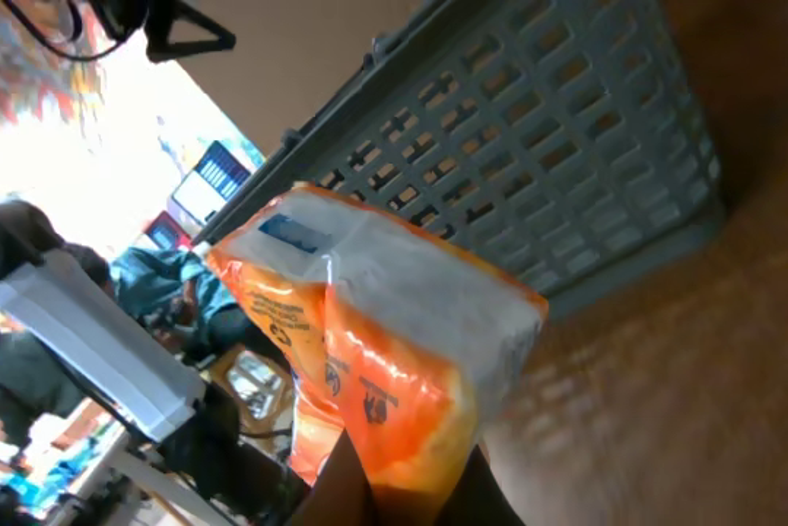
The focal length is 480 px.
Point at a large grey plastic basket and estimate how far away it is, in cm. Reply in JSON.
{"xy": [514, 132], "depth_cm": 32.6}
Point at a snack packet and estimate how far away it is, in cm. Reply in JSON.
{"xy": [403, 326], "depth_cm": 7.0}
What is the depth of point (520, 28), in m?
0.29
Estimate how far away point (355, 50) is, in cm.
62.0
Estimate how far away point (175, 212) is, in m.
2.37
